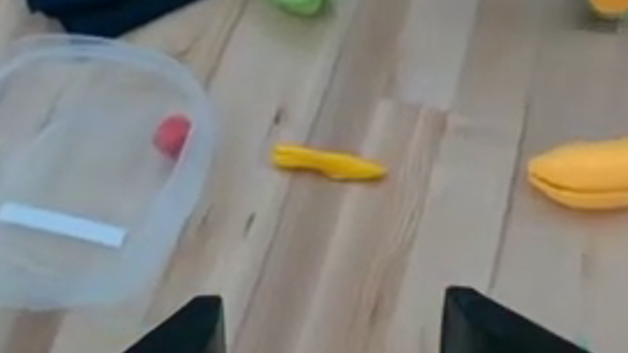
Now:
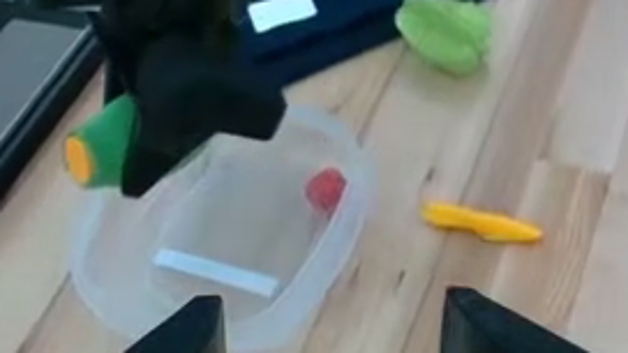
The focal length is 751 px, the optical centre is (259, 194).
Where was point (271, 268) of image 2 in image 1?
[119, 219]
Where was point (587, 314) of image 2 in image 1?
[428, 246]
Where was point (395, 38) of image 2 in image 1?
out of view
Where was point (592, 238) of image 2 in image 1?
[430, 174]
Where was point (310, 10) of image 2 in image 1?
out of view
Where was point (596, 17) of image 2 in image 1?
out of view
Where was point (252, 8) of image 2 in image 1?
out of view
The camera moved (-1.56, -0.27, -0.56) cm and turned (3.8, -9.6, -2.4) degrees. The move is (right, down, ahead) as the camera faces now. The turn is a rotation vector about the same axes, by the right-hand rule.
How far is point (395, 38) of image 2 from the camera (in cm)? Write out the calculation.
In image 1: out of view, so can't triangulate
Depth ≈ 55.7 cm
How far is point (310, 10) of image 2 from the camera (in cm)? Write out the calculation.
In image 1: out of view, so can't triangulate
Depth ≈ 58.8 cm
